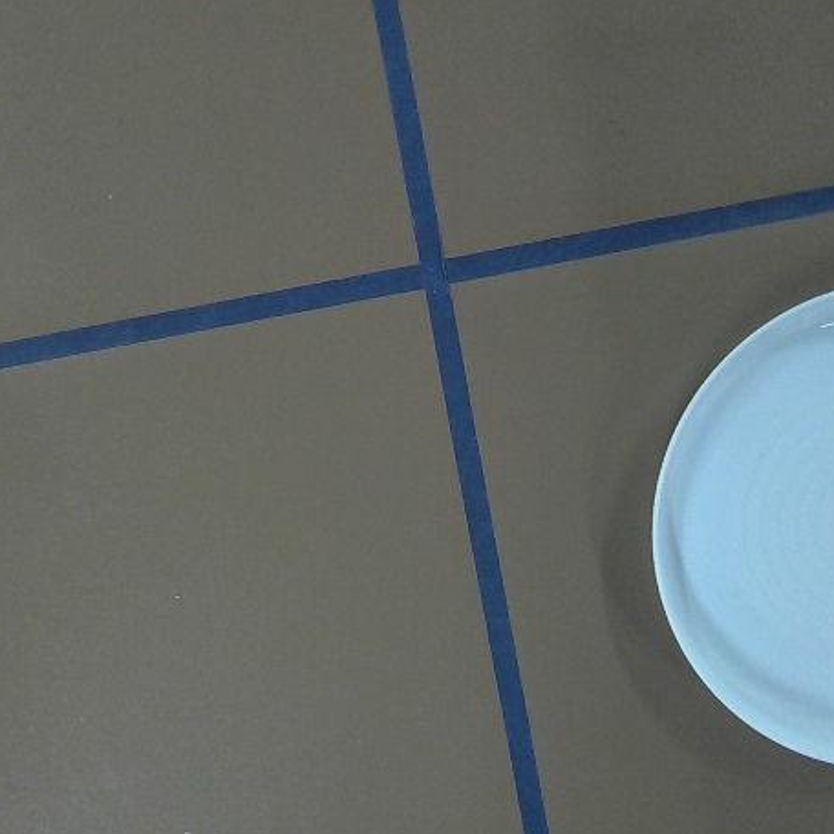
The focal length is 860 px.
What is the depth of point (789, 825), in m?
0.353
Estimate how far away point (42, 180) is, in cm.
34.1
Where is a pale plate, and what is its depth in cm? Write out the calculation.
Pixel: (827, 529)
Edge pixels: (813, 299), (813, 758)
Size in pixels = 758 - 299 = 459 px
Real size ≈ 18.2 cm
Distance = focal length · real size / size in pixels = 860 · 18.2 / 459 = 34.1 cm
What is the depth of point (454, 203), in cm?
33.9
